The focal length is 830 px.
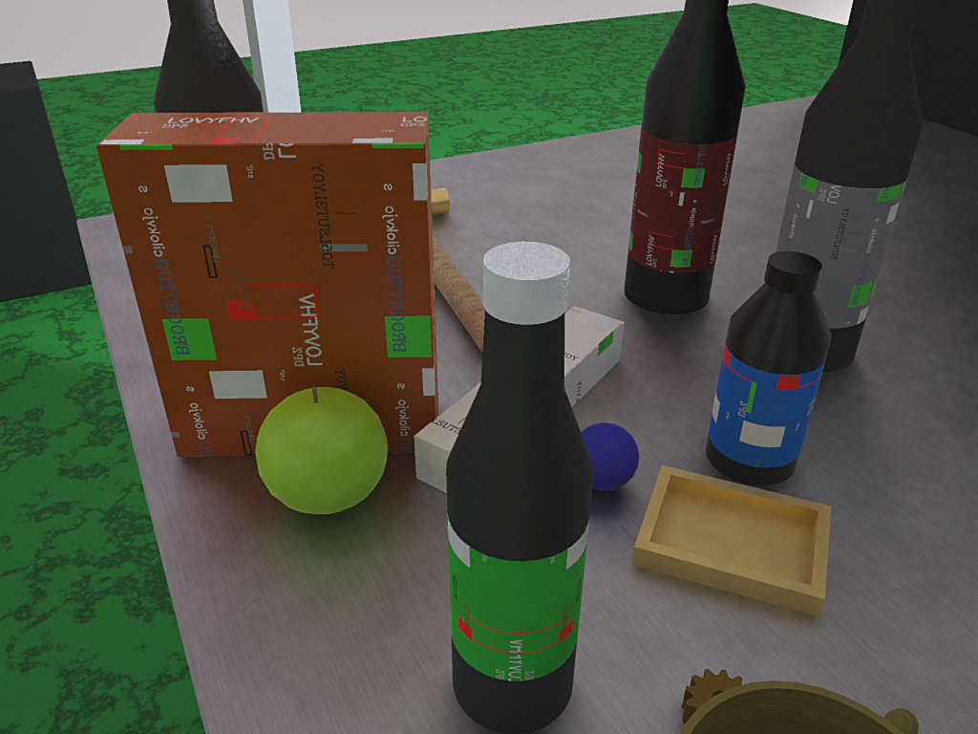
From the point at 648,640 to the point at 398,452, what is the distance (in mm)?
209

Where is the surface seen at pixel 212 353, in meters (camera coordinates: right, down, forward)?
(-0.170, -0.009, 0.512)

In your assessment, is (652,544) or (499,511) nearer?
(499,511)

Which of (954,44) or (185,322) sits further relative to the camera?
(954,44)

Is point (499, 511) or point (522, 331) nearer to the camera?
point (522, 331)

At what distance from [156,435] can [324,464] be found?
175 mm

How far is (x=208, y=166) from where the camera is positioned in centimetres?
44.7

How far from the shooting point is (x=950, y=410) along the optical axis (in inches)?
23.82

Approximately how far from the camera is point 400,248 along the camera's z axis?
47.7 centimetres

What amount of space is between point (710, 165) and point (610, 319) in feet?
0.472

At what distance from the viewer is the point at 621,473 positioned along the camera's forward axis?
0.508m

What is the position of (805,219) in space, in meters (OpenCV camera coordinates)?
(0.226, -0.105, 0.594)

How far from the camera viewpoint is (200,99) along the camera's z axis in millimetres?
579

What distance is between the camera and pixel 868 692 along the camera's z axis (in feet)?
1.344

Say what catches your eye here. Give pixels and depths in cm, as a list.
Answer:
- box (279, 265): 48.0 cm
- tray (736, 539): 49.2 cm

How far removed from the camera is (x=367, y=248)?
47.6cm

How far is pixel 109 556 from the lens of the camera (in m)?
1.505

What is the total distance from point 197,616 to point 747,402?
33.9 cm
